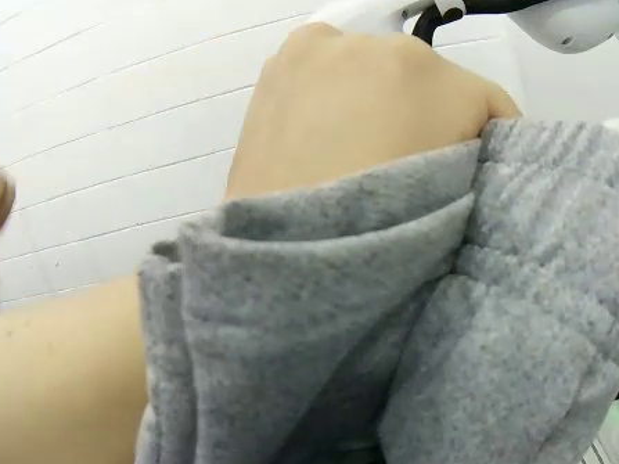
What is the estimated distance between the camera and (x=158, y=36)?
1.56 metres

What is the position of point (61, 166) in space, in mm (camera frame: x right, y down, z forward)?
(-920, -249, 1695)

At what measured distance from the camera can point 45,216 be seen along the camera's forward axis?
1754 millimetres

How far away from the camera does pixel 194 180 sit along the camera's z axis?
5.527 ft

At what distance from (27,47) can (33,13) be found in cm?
13.2

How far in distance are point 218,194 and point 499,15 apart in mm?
1119

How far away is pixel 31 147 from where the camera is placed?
1.68m

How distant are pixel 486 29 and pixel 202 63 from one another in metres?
0.94

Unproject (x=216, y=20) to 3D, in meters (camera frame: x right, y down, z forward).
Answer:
(-0.311, -0.702, 1.540)

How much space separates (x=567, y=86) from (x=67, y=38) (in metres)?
1.74

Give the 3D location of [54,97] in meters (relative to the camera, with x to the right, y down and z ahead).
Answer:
(-0.933, -0.499, 1.626)

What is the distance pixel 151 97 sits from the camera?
63.75 inches

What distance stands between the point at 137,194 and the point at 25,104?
581 mm

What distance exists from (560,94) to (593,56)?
7.45 inches

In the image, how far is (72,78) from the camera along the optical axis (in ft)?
5.27

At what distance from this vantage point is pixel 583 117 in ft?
4.92

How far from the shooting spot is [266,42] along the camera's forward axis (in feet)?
5.11

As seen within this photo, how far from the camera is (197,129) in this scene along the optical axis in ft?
5.38
